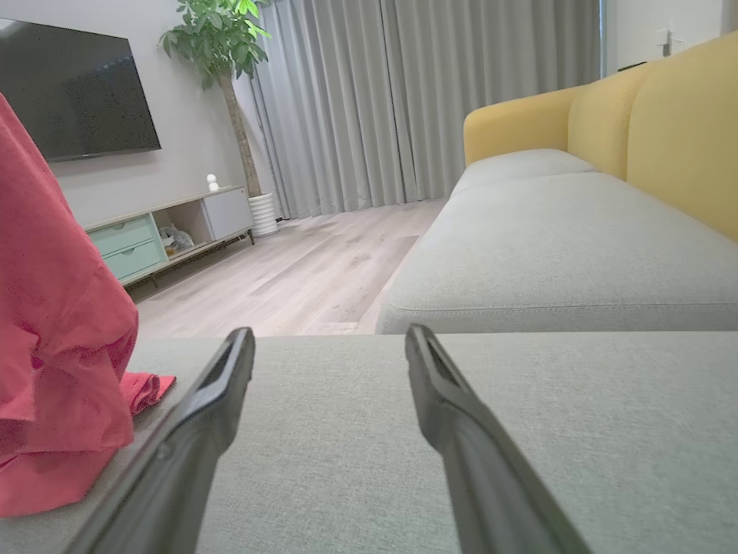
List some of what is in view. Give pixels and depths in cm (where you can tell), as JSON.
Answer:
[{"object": "backrest", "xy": [716, 155], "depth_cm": 77.8}, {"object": "cabinet", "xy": [171, 231]}]

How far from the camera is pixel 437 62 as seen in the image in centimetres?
331.0

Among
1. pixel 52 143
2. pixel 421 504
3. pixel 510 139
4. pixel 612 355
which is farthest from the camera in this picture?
pixel 510 139

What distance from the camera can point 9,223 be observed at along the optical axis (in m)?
0.217

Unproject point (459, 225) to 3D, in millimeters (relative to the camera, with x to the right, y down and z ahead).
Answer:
(214, -123, 950)

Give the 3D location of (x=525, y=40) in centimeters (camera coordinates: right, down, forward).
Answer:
(117.5, -178.8, 310.5)

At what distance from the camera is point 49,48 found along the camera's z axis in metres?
1.920

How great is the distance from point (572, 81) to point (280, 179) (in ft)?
8.771

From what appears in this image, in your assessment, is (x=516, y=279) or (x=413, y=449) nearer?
(x=413, y=449)

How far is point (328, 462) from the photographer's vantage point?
10.06 inches

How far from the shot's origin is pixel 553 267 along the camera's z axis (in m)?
0.611

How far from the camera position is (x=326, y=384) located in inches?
13.91

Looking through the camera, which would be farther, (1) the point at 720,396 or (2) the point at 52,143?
(2) the point at 52,143

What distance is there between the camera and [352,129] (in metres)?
3.672

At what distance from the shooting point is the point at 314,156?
3850 mm

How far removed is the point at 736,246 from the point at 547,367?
50.4 cm

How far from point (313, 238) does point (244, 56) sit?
1509 mm

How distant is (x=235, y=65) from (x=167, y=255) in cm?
169.1
